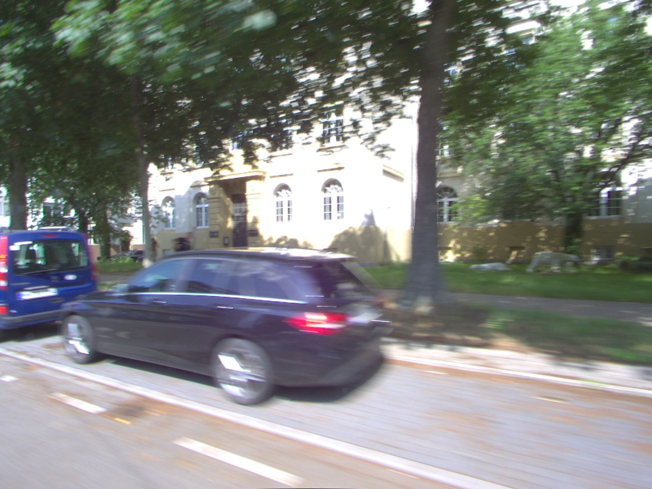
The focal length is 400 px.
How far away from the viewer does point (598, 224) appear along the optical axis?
70.7 feet

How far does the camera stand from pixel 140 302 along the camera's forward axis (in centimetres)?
449

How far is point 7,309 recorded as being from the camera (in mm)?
6060

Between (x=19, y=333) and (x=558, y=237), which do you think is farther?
(x=558, y=237)

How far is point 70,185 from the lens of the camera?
19.7m

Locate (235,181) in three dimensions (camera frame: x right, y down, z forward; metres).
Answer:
(-5.80, -3.88, 25.41)

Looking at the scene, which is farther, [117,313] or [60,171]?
[60,171]

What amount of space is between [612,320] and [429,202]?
328 centimetres

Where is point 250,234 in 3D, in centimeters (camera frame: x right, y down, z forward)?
(-458, -60, 2394)

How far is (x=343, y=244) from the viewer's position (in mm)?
21359

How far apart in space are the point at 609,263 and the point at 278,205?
61.2 ft

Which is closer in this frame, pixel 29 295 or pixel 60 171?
pixel 29 295

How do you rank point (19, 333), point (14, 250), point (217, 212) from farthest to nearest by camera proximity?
point (217, 212) > point (19, 333) > point (14, 250)

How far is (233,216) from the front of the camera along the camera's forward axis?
84.4 ft

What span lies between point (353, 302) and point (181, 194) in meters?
26.2

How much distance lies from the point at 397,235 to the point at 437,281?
1709 centimetres

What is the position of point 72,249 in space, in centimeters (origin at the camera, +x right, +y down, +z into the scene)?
(-500, 10, 764)

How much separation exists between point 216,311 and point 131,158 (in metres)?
13.8

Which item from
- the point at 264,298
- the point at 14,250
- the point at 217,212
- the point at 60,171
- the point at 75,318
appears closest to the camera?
the point at 264,298

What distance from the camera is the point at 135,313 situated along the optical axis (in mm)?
4610

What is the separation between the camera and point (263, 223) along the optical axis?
78.0ft

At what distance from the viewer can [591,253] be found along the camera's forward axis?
71.1 ft

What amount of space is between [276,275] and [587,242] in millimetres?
22786
